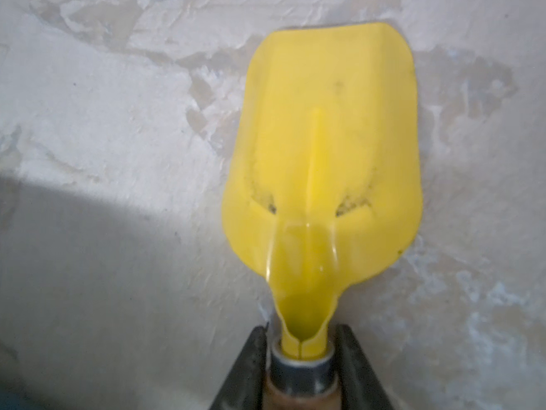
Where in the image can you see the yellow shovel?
(321, 147)

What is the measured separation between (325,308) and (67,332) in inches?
4.63

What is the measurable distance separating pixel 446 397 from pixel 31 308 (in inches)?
6.73

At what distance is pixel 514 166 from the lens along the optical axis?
0.09m

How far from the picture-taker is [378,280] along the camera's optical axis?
0.10 metres

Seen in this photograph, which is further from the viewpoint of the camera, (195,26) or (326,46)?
(195,26)

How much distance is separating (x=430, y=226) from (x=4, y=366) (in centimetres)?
18.7

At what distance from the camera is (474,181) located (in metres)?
0.09

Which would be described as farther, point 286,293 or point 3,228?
point 3,228

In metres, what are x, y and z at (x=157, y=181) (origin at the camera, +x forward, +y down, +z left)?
(0.126, -0.010, 0.049)

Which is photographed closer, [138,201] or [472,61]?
[472,61]

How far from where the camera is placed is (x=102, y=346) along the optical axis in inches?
4.97

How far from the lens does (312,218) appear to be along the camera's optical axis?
2.97 inches

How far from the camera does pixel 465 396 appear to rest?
8.7 centimetres

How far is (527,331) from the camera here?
0.08 m

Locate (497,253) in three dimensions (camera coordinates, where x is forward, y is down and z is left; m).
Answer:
(0.086, 0.015, -0.075)

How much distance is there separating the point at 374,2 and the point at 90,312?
16.8cm

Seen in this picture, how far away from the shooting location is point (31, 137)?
149 mm
